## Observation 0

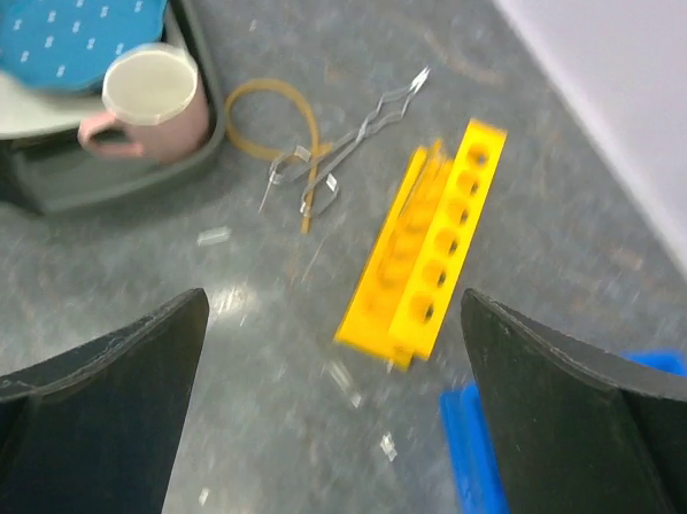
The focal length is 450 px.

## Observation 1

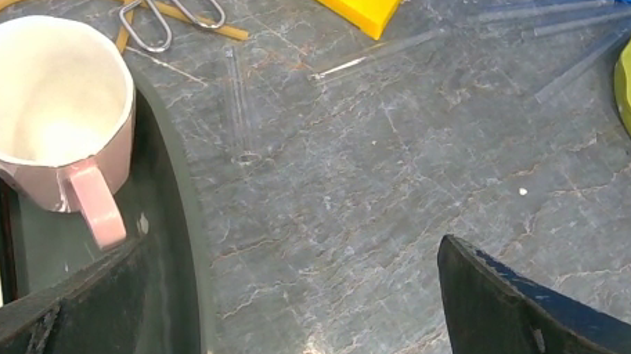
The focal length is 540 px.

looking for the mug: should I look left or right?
left

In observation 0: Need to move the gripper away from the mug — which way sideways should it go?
right

